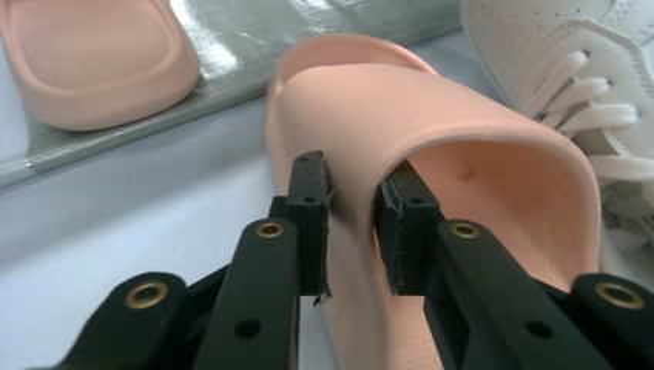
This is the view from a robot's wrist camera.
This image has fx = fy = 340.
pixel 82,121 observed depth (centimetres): 16
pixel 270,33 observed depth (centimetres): 24
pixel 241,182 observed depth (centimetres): 17
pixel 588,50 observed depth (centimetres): 13
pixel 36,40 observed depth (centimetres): 17
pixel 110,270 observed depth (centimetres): 14
